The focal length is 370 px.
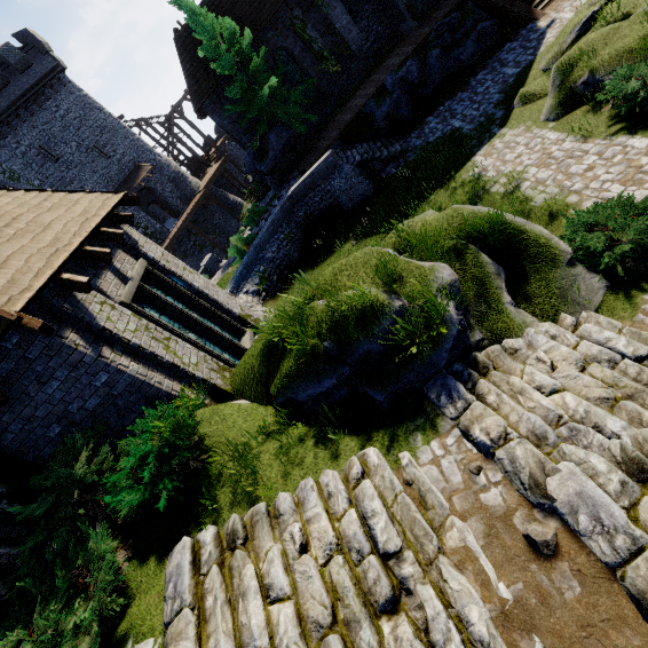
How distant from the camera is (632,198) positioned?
7097mm

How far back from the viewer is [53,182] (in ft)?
95.6

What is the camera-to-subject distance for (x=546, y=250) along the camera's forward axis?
7.06m

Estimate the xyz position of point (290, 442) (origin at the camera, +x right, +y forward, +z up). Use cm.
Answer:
(-57, 631, -199)

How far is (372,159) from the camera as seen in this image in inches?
683

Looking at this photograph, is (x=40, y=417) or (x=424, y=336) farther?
(x=40, y=417)

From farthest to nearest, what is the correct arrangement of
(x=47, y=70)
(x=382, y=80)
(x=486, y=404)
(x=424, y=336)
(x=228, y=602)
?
1. (x=47, y=70)
2. (x=382, y=80)
3. (x=424, y=336)
4. (x=486, y=404)
5. (x=228, y=602)

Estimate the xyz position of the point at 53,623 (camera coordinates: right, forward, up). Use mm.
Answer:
(-3417, 4804, -3767)

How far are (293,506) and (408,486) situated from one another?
5.41 ft

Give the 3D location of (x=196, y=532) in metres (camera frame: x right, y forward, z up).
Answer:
(-1.92, 5.67, -3.13)

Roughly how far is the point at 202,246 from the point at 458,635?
121 ft

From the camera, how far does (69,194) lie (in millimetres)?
9979

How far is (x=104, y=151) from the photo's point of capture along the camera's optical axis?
104 feet

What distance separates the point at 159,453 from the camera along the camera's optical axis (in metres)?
5.87

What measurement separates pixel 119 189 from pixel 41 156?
575 centimetres

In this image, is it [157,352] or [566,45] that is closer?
[157,352]

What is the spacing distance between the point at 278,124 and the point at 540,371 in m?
20.7

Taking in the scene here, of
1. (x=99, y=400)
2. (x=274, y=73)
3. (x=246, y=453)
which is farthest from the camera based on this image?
(x=274, y=73)

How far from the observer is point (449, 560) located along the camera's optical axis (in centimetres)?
438

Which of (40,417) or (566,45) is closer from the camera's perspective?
(40,417)

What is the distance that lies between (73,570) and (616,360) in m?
8.53

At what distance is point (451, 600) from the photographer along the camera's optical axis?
13.4ft

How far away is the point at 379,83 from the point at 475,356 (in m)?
18.5
